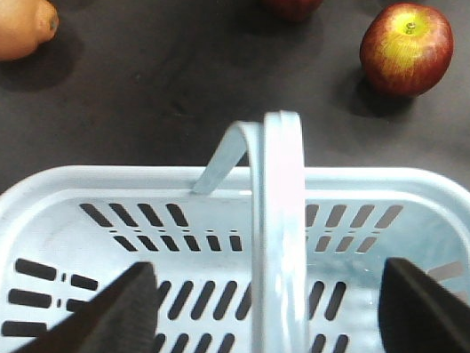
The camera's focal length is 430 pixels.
- To list the yellow fruit located at (27, 18) ahead of the handle when naming things across the image from one edge to the other, which edge, right or left, do you begin at?
- left
- If you stood opposite the camera facing the lens, which side is the red apple on, left or right?
- left
- In standard pixel coordinates, does the red apple have a smaller x-coordinate than the handle?
- no
- If the gripper always grabs whichever remaining object is closest to the camera, would it grab the yellow fruit located at (27, 18) earlier than the handle?
- no
- Would the centre of the photo get closer to the basket located at (76, 224) if the basket located at (76, 224) were nudged slightly rightward?
- yes
